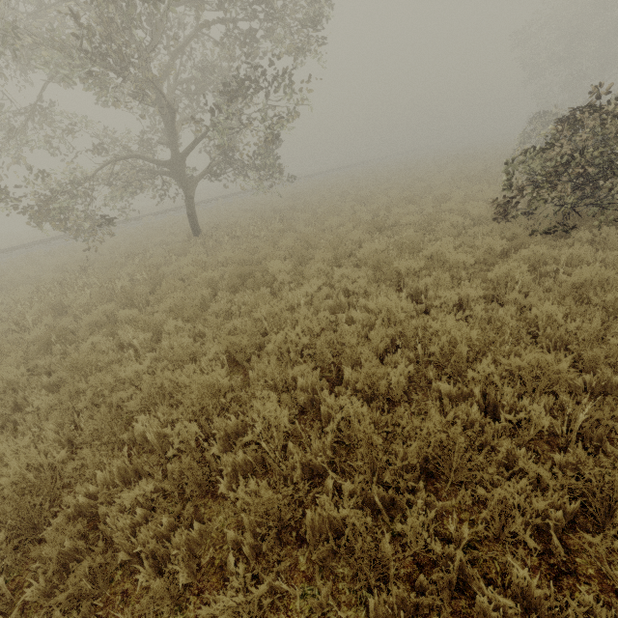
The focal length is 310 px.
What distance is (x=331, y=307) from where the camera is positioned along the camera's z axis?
639 centimetres

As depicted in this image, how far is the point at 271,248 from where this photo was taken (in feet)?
32.7

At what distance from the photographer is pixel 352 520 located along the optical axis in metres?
2.48

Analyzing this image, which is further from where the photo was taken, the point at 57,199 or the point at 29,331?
the point at 57,199

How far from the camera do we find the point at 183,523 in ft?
9.16

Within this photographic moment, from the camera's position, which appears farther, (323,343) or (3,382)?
(3,382)

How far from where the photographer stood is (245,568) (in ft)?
8.51

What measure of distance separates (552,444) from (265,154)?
1527 cm

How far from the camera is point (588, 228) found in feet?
23.5

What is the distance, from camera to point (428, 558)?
2.44 meters

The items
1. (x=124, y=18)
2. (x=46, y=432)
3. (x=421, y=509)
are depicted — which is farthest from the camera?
(x=124, y=18)

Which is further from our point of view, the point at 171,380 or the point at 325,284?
the point at 325,284

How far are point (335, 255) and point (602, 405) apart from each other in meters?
6.51

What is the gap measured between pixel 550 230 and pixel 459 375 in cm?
544

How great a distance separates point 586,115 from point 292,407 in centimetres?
822

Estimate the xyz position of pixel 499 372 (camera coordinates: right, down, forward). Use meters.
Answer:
(2.20, 0.73, 3.57)

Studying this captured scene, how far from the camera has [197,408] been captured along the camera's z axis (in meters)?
3.84

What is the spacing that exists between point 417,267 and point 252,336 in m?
3.71

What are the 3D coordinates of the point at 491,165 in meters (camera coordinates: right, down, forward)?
(11.62, -9.16, 19.73)

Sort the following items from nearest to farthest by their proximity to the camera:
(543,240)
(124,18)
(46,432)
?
(46,432)
(543,240)
(124,18)

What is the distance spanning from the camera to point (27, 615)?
2561 mm

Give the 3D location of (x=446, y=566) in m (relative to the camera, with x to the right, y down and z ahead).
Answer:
(1.03, 1.92, 2.31)
